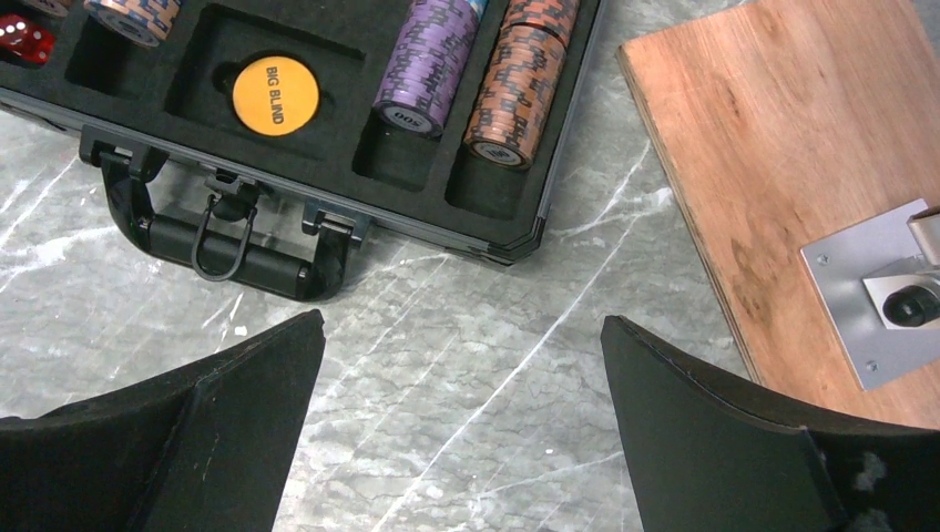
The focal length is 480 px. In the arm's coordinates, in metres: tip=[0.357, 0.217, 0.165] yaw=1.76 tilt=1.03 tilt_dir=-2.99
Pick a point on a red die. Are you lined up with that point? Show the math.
Red die: at (28, 39)
Where the gripper would land if lowered straight down: (454, 332)
Error right in the picture ≈ -0.234 m
Error up in the picture ≈ 0.156 m
Picture right, in the arm's axes = (cos(yaw), sin(yaw)) = (cos(1.76), sin(1.76)) = (-0.188, 0.982)
Picture up, in the arm's axes = (-sin(yaw), cos(yaw)) = (-0.982, -0.188)
Move = error right × picture right + error up × picture up = -0.234 × (-0.188, 0.982) + 0.156 × (-0.982, -0.188) = (-0.109, -0.259) m
Target = tip + move = (0.357, 0.217) + (-0.109, -0.259) = (0.248, -0.042) m
Length of the move = √((-0.109)² + (-0.259)²) = 0.281 m
Lined up (within 0.02 m)? 0.281 ≥ 0.02, so no
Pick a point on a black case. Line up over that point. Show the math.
Black case: at (135, 96)
Where the gripper would land if lowered straight down: (454, 332)
Error right in the picture ≈ -0.183 m
Error up in the picture ≈ 0.131 m
Picture right, in the arm's axes = (cos(yaw), sin(yaw)) = (cos(1.76), sin(1.76)) = (-0.188, 0.982)
Picture up, in the arm's axes = (-sin(yaw), cos(yaw)) = (-0.982, -0.188)
Move = error right × picture right + error up × picture up = -0.183 × (-0.188, 0.982) + 0.131 × (-0.982, -0.188) = (-0.094, -0.204) m
Target = tip + move = (0.357, 0.217) + (-0.094, -0.204) = (0.263, 0.013) m
Length of the move = √((-0.094)² + (-0.204)²) = 0.225 m
Lined up before the move (within 0.02 m)? 0.225 ≥ 0.02, so no
